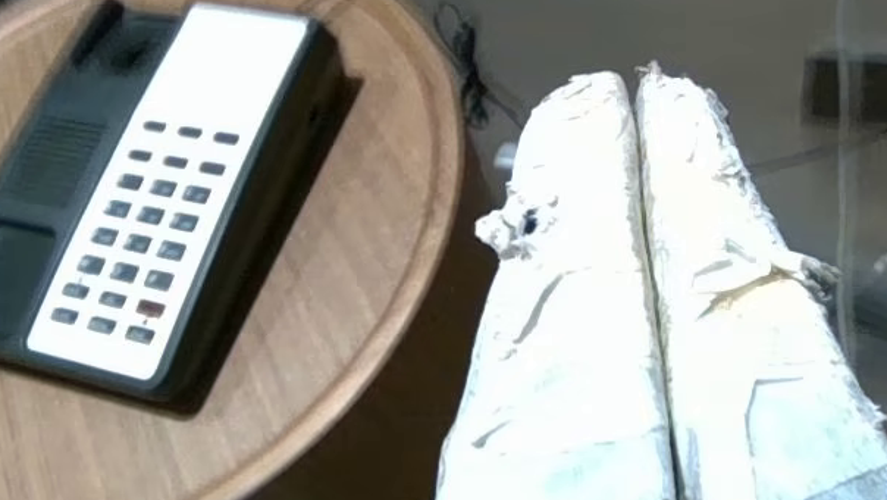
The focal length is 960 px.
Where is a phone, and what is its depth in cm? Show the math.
Location: (110, 262)
Edge pixels: (53, 374), (233, 6)
Apparent span = √((233 - 53)² + (374 - 6)²) = 410 px
Physical span ≈ 20.8 cm
Distance from the camera = focal length · physical span / apparent span = 960 · 20.8 / 410 = 48.7 cm
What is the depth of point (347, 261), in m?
0.483
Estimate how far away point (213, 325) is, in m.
0.456
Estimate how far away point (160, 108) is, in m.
0.500
